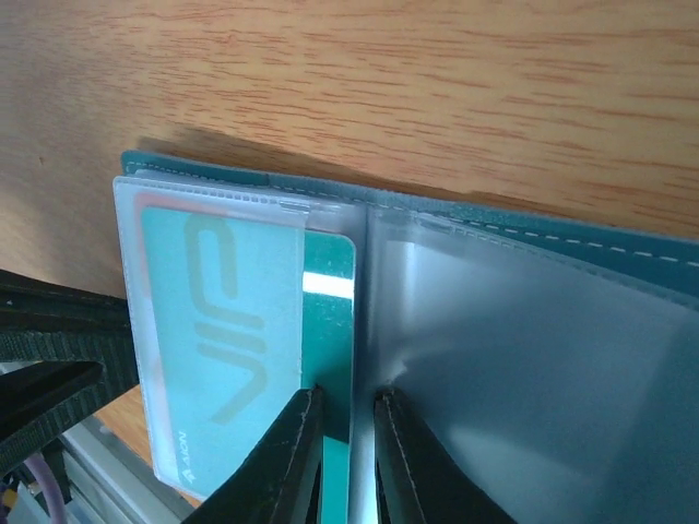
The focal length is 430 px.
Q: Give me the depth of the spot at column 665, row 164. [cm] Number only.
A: 6
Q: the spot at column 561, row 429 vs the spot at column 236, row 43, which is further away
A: spot at column 236, row 43
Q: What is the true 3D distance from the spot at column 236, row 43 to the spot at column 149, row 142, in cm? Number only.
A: 5
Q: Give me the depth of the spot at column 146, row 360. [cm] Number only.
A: 11
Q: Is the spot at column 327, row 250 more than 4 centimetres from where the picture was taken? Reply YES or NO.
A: YES
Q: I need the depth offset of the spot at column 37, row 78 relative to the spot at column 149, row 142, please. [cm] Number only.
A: 3
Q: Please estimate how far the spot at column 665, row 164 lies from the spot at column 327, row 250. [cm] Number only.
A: 5
